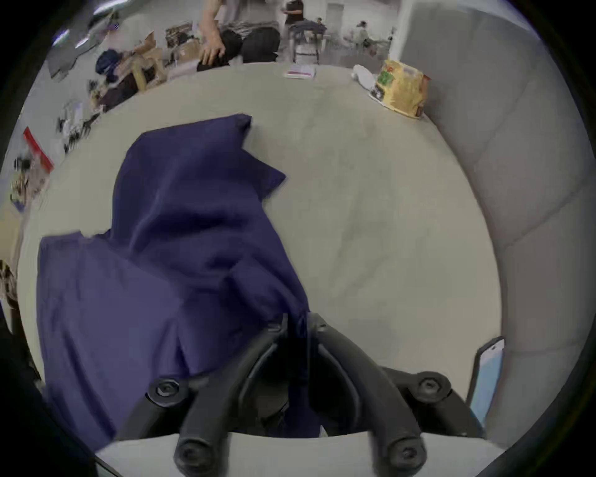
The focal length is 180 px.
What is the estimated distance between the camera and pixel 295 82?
0.290m

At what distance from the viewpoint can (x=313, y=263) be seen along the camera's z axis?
13.3 centimetres

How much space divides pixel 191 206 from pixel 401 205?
19.3 centimetres

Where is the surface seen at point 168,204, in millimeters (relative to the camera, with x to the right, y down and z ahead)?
(-101, -27, 113)

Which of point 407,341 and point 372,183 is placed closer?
point 407,341

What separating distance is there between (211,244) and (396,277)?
14.7 cm

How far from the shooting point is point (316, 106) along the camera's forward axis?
0.234m

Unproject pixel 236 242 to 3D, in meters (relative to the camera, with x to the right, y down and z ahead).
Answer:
(-0.043, 0.002, 0.119)

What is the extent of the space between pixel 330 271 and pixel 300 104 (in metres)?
0.269

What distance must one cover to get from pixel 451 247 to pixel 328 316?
15.3 cm

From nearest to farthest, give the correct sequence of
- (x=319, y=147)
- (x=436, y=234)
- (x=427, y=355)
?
1. (x=427, y=355)
2. (x=436, y=234)
3. (x=319, y=147)

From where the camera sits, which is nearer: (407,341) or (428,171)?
(407,341)

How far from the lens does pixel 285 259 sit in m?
0.121

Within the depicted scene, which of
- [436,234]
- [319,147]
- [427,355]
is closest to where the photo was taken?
[427,355]

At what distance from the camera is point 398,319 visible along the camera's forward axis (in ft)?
0.386

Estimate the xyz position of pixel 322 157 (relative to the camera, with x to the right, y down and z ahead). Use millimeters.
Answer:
(27, -89, 180)

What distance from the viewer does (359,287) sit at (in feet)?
0.418

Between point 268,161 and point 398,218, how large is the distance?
0.475 ft

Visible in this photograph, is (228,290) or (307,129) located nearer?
(228,290)

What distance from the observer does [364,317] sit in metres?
0.118

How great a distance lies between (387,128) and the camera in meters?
0.221

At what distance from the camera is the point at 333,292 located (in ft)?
0.411
